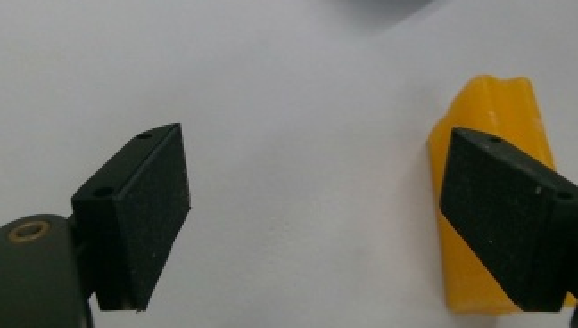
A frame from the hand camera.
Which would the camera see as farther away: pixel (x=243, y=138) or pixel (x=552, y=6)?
pixel (x=552, y=6)

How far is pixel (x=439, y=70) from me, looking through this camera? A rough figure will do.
27 cm

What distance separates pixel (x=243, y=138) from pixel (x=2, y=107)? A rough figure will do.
15 cm

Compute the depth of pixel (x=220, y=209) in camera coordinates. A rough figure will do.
22 cm

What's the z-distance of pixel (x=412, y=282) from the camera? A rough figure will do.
21 cm

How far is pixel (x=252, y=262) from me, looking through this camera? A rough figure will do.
21 cm

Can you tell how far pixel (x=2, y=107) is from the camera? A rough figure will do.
24 cm

